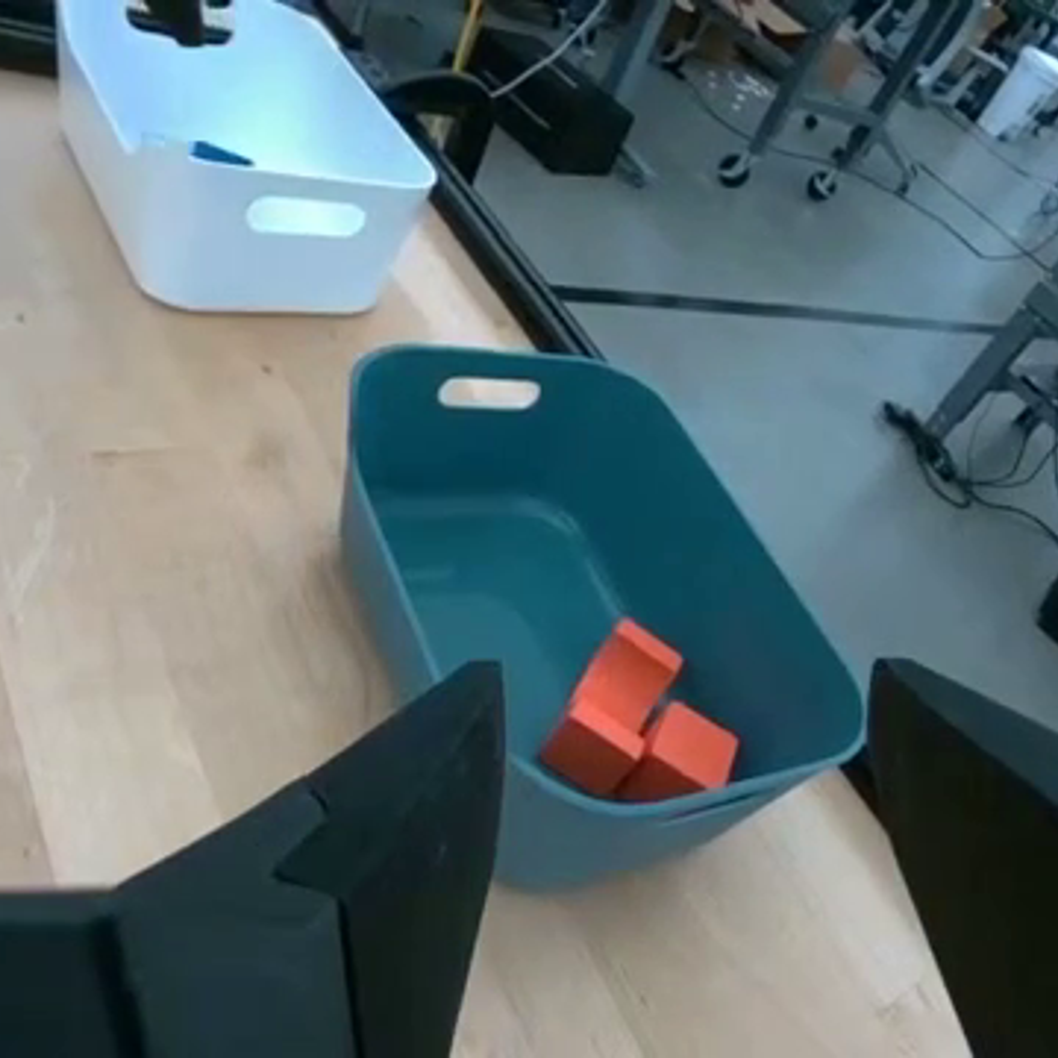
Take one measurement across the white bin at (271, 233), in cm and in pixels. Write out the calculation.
True size ≈ 16.6 cm
Edges: (77, 157), (421, 157)
Size in pixels = 421 − 77 = 344 px
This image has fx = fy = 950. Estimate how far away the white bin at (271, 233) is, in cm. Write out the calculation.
Depth = focal length × true size / size in pixels = 950 × 16.6 / 344 = 45.8 cm
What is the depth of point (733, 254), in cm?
306.3
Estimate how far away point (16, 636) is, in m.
0.300
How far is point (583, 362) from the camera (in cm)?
40.6
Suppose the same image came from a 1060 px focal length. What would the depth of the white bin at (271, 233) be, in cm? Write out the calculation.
Depth = focal length × true size / size in pixels = 1060 × 16.6 / 344 = 51.2 cm
